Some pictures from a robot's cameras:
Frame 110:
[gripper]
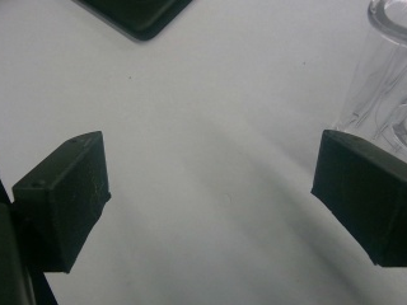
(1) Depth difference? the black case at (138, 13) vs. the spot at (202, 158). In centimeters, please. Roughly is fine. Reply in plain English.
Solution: I'd say 5 centimeters.
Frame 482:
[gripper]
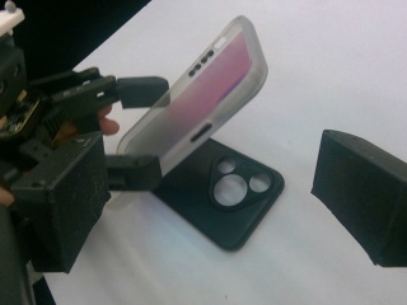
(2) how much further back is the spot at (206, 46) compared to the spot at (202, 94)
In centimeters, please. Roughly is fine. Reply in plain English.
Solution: It's 20 centimeters deeper.
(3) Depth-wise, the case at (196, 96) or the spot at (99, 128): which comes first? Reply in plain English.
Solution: The case at (196, 96), it seems.
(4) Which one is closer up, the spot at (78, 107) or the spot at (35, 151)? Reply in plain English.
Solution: The spot at (35, 151) is nearer the lens.
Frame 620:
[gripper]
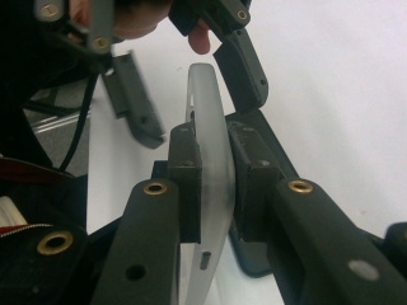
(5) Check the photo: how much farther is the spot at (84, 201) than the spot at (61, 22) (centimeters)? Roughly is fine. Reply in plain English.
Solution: Around 23 centimeters deeper.
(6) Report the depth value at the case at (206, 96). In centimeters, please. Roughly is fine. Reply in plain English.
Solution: Its depth is about 12 centimeters.
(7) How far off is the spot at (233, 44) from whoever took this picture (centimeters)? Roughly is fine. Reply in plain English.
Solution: The camera is 14 centimeters from the spot at (233, 44).
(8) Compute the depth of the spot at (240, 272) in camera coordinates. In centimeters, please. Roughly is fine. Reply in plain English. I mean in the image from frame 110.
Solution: Maybe 12 centimeters.
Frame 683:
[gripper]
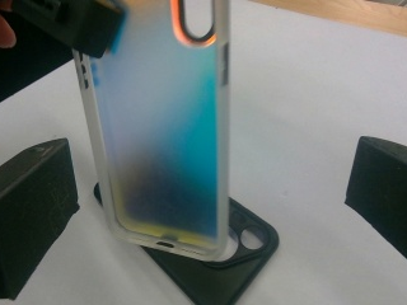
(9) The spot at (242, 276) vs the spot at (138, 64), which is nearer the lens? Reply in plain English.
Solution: The spot at (138, 64) is in front.
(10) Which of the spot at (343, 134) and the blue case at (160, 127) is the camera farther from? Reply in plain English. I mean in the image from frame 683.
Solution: I think the spot at (343, 134).
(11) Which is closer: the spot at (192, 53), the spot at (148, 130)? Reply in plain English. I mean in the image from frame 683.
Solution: The spot at (192, 53) is closer to the camera.
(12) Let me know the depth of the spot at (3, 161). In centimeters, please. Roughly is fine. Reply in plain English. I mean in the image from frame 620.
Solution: Looks like 35 centimeters.
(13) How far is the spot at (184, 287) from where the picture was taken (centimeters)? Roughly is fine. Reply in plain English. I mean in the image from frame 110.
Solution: I'd say 13 centimeters.
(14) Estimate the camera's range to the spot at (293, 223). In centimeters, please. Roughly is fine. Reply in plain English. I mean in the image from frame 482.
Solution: The camera is 21 centimeters from the spot at (293, 223).
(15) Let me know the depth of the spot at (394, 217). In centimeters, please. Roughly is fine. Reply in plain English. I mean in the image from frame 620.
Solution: About 23 centimeters.
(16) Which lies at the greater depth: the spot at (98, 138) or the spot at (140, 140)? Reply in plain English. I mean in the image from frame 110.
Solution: The spot at (140, 140) is the more distant one.
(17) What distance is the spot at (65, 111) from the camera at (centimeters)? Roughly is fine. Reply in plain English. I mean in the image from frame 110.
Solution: 19 centimeters.
